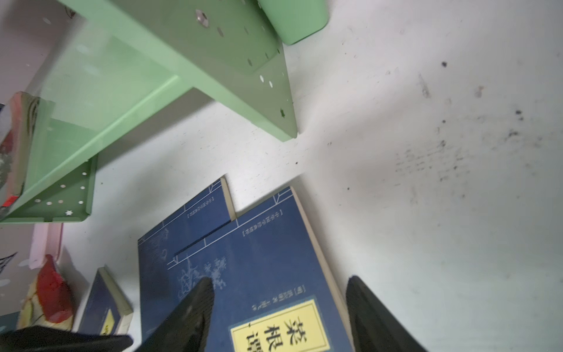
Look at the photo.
Give me the fingertip distance to the blue book at x=208, y=211.

16.3 cm from the fingertips.

